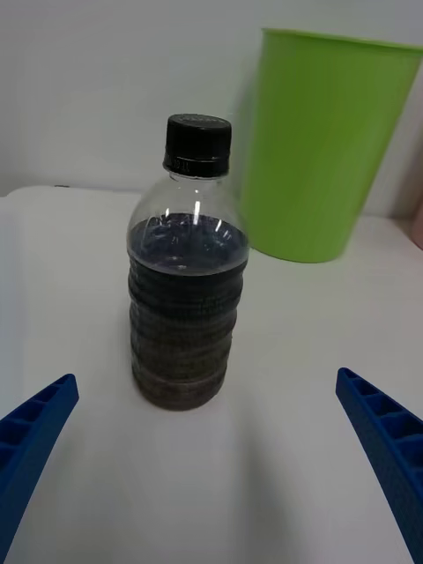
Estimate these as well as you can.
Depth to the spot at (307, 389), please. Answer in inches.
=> About 10.0 in.
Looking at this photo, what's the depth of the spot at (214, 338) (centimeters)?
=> Around 20.5 cm.
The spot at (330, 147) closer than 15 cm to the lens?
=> No
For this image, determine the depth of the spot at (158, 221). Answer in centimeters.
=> Roughly 16.9 cm from the viewpoint.
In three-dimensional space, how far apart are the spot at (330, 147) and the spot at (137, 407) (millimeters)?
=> My estimate is 290 mm.
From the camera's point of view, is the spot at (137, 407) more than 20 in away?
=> No
